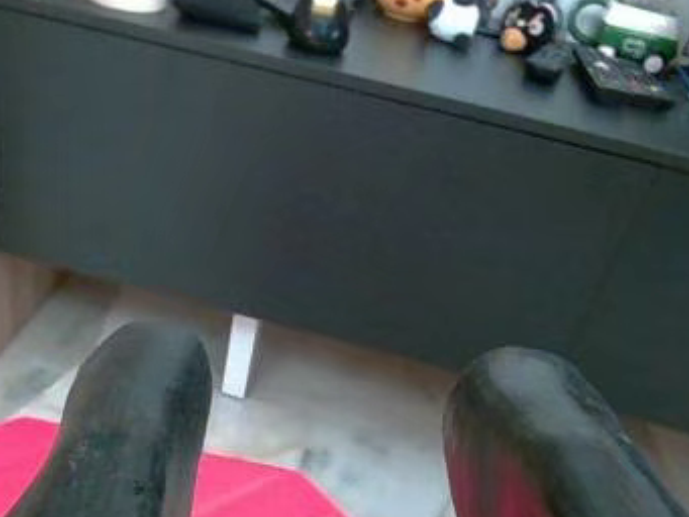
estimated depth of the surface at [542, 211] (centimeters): 93.7
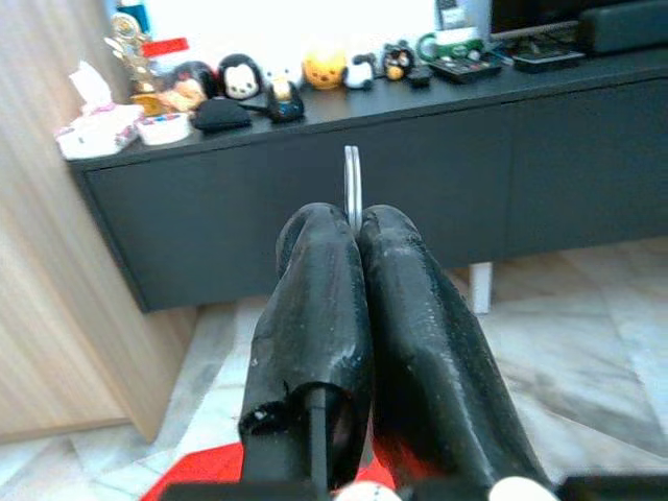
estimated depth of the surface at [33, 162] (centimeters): 65.7
